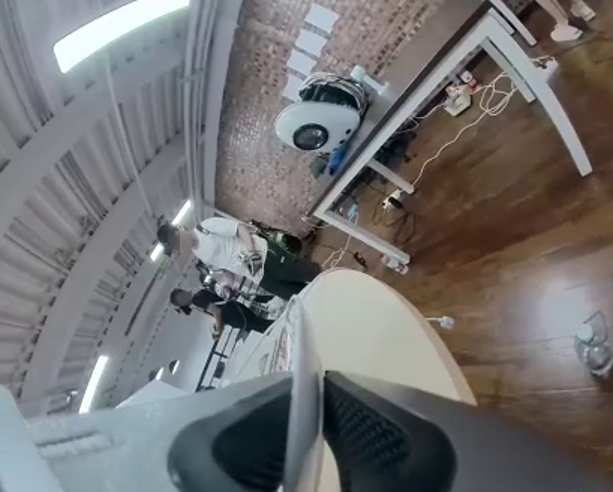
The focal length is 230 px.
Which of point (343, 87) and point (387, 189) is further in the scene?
point (387, 189)

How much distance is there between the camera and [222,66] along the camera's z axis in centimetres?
229.4

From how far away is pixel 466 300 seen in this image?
86.1 centimetres

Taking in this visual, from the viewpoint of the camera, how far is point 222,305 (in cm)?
215.9

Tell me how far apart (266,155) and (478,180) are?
2930 millimetres

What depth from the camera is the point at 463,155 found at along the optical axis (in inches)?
50.37

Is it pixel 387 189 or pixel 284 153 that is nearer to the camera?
pixel 387 189

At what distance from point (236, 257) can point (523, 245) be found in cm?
163.8

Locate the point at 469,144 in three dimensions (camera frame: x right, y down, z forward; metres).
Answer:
(1.081, -0.699, 1.258)

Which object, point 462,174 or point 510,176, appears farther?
point 462,174

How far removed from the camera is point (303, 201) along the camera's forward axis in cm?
393.0

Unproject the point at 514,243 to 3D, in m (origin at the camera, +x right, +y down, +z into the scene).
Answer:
(0.871, -0.025, 0.742)

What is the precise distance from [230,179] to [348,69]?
108.75 inches

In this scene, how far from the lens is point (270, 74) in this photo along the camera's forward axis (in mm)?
2293

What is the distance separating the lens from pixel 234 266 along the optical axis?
5.257 feet

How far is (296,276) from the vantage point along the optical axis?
170.6cm

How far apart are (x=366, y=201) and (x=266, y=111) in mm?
1742

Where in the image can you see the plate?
[305,378]
